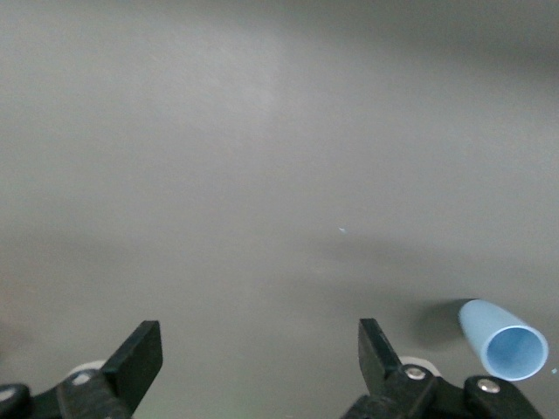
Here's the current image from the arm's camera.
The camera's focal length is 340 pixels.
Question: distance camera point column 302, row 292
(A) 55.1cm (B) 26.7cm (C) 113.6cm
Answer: (A) 55.1cm

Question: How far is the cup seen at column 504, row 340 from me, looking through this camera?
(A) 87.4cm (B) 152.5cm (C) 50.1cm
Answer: (C) 50.1cm

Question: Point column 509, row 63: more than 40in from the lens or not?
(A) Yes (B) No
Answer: (B) No

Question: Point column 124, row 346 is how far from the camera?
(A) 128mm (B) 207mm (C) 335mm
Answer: (A) 128mm

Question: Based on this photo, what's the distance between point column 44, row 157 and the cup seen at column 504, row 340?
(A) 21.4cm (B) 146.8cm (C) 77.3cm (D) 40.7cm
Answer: (C) 77.3cm

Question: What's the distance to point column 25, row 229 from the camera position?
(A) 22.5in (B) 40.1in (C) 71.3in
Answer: (A) 22.5in

